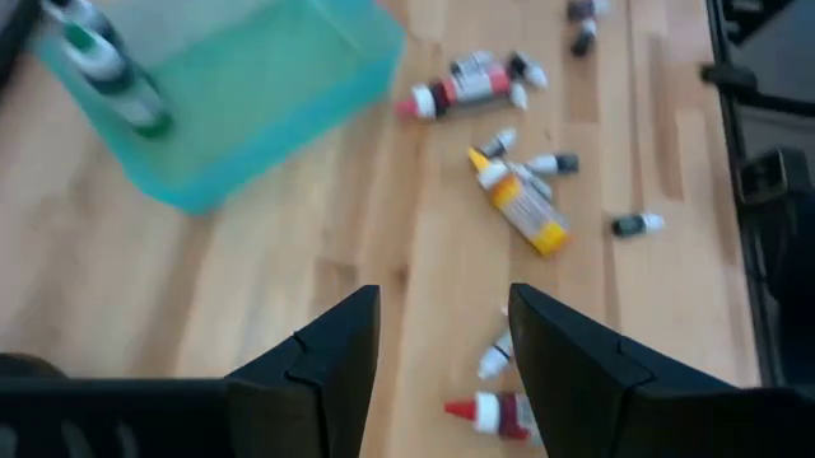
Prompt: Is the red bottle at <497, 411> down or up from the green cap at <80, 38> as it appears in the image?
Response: Down.

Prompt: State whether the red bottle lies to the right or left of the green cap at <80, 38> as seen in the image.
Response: Right.

